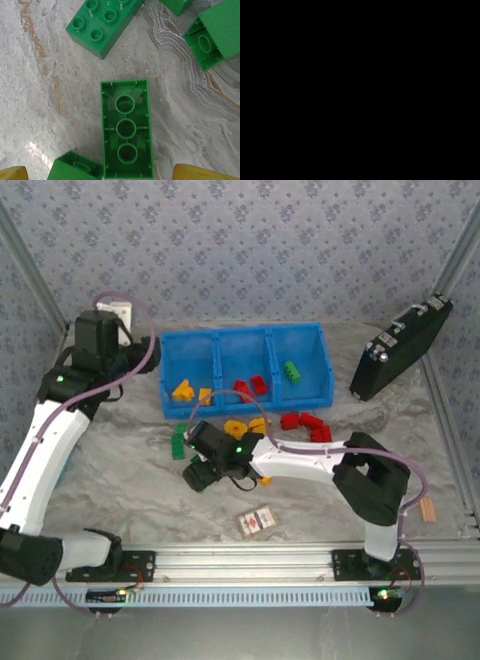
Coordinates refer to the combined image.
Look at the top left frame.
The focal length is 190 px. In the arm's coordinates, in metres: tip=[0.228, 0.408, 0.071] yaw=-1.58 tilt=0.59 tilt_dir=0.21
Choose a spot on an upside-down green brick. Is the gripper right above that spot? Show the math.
Upside-down green brick: at (125, 128)
Spot straight below the gripper: (107, 163)
Error right in the picture ~ 0.012 m
Error up in the picture ~ 0.022 m
Picture right, in the arm's axes = (cos(yaw), sin(yaw)) = (cos(-1.58), sin(-1.58)) = (-0.009, -1.000)
Picture up, in the arm's axes = (-sin(yaw), cos(yaw)) = (1.000, -0.009)
Move = error right * picture right + error up * picture up = 0.012 * (-0.009, -1.000) + 0.022 * (1.000, -0.009) = (0.022, -0.012) m
New position = tip + move = (0.228, 0.408) + (0.022, -0.012) = (0.250, 0.396) m
Distance to move = sqrt(0.022**2 + (-0.012)**2) = 0.025 m
Lined up (within 0.02 m)? 0.025 >= 0.02, so no
